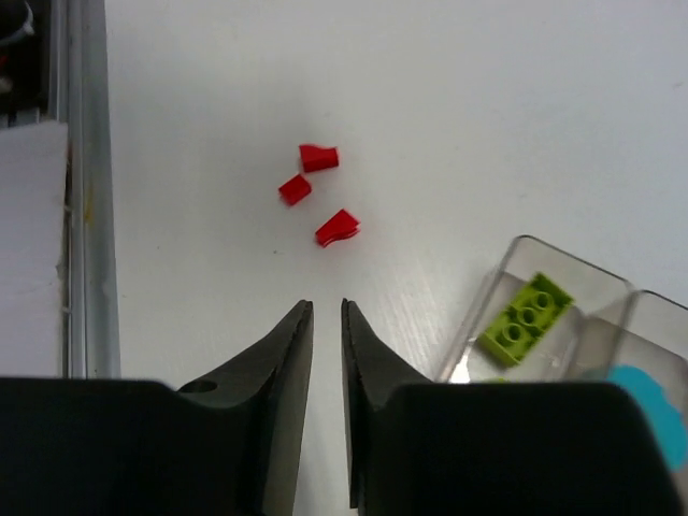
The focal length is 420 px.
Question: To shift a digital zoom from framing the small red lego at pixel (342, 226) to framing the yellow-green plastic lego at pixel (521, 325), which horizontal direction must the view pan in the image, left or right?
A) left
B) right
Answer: B

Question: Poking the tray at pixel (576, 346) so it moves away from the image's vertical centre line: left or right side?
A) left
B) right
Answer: A

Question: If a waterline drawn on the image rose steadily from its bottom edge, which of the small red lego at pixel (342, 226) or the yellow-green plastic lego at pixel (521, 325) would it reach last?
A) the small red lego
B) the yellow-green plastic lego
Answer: A

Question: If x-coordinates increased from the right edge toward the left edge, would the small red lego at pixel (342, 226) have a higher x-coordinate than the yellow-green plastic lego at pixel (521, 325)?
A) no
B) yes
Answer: B

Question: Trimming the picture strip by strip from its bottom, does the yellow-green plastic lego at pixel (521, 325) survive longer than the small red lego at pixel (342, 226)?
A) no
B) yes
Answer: A

